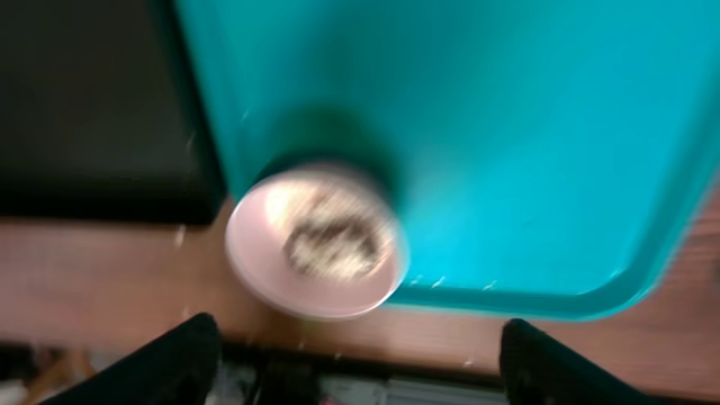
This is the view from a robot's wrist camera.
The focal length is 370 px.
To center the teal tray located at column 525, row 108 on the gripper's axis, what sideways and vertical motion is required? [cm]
9.9 cm right; 2.7 cm up.
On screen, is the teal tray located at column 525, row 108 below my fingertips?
No.
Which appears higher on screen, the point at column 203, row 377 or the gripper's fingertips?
The gripper's fingertips.
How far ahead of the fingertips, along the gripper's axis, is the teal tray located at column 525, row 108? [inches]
5.9 in.
